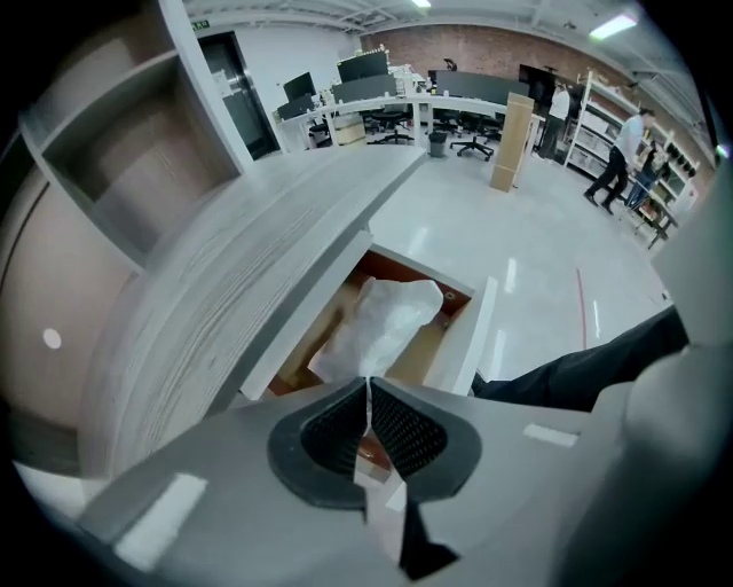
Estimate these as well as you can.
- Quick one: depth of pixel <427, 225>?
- 111.3 centimetres
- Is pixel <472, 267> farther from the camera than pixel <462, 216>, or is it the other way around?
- pixel <462, 216>
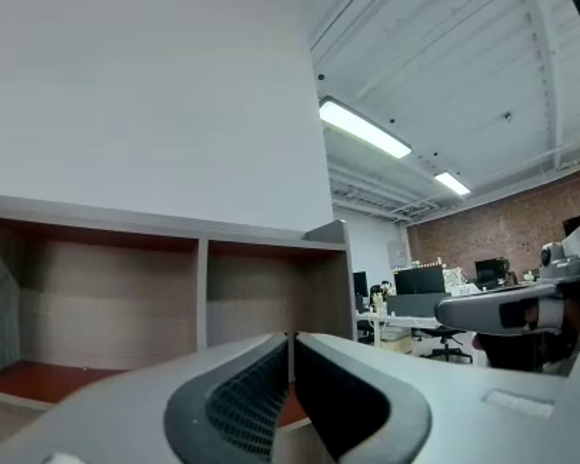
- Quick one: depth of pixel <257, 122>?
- 51.4 centimetres
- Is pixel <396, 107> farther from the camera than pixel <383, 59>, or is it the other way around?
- pixel <396, 107>
